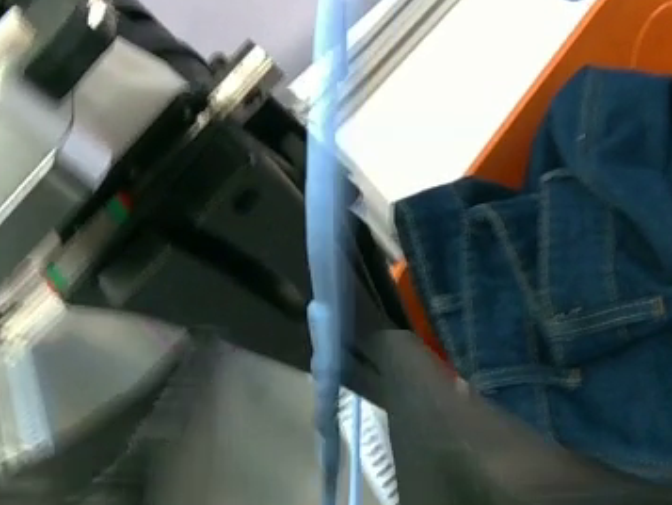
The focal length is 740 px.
Camera-to-dark navy denim garment at pixel 642,232 range in centimeters?
=> 38.6 centimeters
Which direction, left or right, aligns the end effector with the dark navy denim garment at pixel 642,232?
=> right
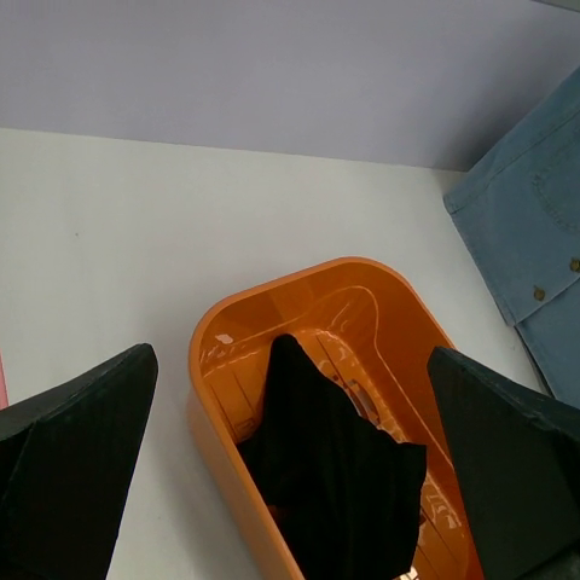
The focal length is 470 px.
Camera-to-basket at pixel 233,380 range in centimeters?
=> 56.2 centimeters
Which direction, left or right, aligns the end effector with the basket at pixel 233,380?
=> left
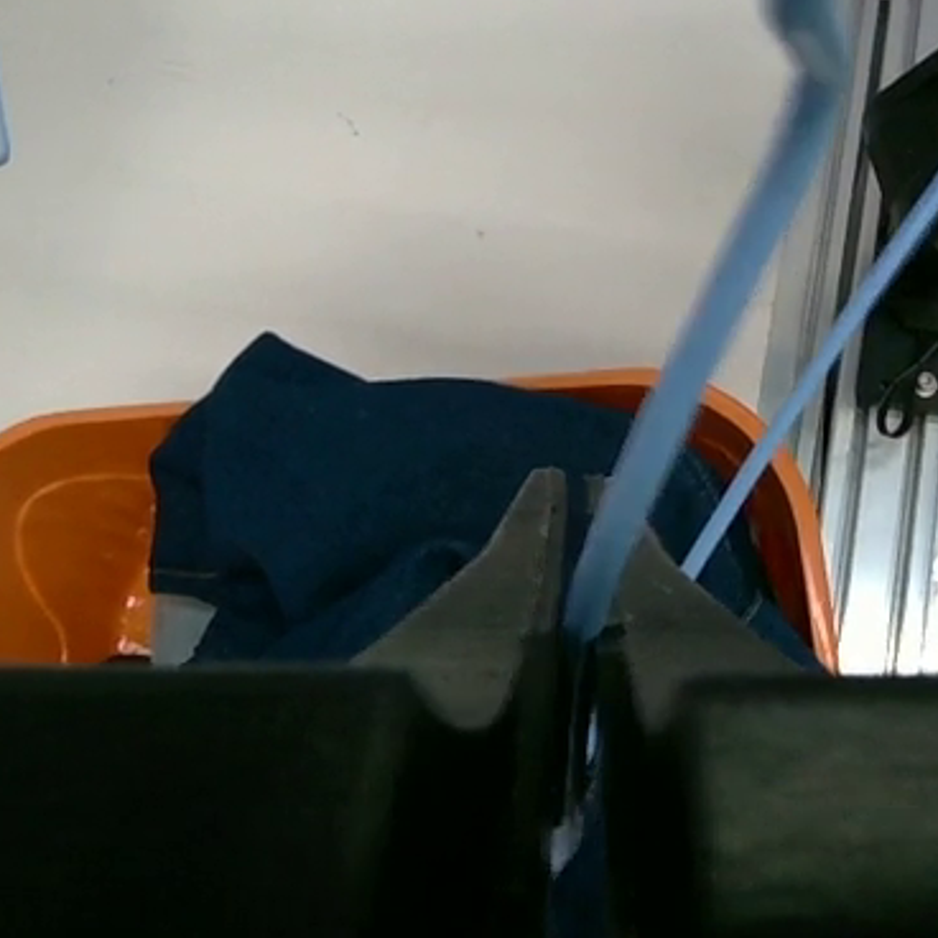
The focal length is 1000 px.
Camera-to-orange basket at pixel 8,511 range in centimeters?
=> 45.0 centimeters
Which direction, left or right, aligns the end effector with the orange basket at pixel 8,511?
=> left
